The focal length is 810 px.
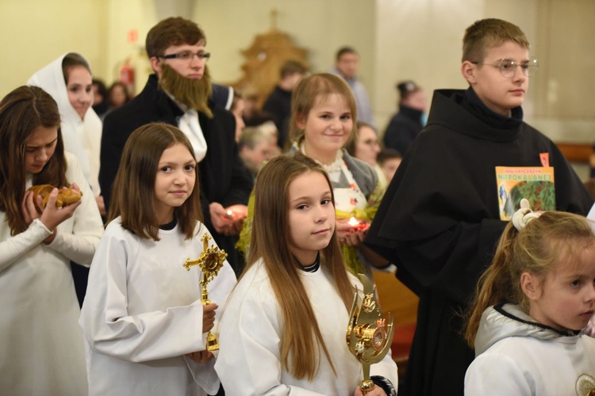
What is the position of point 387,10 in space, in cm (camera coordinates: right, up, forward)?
(133, 277, 1197)

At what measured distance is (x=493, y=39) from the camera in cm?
381

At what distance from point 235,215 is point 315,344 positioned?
147 cm

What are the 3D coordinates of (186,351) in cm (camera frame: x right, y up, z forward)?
(-43, -60, 317)

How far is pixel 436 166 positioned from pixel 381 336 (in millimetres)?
1158

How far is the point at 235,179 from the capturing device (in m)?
4.69

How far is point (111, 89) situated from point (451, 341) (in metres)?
9.01

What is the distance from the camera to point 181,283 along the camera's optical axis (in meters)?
3.32

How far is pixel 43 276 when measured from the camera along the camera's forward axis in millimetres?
3688

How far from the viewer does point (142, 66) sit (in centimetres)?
1528

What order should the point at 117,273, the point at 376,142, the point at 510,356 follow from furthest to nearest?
1. the point at 376,142
2. the point at 117,273
3. the point at 510,356

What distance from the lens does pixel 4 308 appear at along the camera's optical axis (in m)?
3.61

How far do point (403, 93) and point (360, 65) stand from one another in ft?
10.2

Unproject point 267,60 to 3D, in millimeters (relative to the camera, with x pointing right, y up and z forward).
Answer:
(-522, 2416, 14211)

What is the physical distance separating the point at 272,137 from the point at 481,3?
18.0ft

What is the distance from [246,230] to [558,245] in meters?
1.71

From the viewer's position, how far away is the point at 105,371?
10.7ft

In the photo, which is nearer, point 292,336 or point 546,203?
point 292,336

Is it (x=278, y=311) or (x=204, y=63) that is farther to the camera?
(x=204, y=63)

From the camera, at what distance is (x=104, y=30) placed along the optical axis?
16.2m

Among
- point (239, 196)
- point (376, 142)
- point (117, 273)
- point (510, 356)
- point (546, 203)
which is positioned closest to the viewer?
point (510, 356)

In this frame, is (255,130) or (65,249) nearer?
(65,249)

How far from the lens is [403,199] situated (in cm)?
372
